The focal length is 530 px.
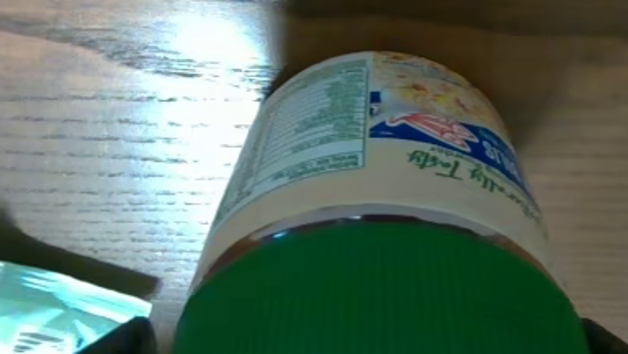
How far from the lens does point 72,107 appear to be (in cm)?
14.0

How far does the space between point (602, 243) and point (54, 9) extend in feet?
0.51

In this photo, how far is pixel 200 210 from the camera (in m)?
0.16

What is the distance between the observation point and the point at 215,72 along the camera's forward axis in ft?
0.43

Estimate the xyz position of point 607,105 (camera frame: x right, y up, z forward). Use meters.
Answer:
(0.072, 0.017, 0.125)

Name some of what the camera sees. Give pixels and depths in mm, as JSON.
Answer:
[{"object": "green screw lid", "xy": [380, 308], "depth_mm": 60}]

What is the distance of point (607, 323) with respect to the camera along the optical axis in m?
0.17

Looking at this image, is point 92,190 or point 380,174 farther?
point 92,190

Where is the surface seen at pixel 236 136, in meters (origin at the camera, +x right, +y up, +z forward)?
(-0.020, 0.010, 0.140)

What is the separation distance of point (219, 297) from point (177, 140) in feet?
0.26

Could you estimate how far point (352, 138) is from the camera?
87mm

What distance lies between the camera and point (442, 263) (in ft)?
0.22

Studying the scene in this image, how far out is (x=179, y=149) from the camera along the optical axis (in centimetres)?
14.4

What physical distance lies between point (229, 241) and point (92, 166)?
0.09 meters

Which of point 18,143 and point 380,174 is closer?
point 380,174

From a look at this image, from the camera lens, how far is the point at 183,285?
6.89 inches

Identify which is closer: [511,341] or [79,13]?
[511,341]
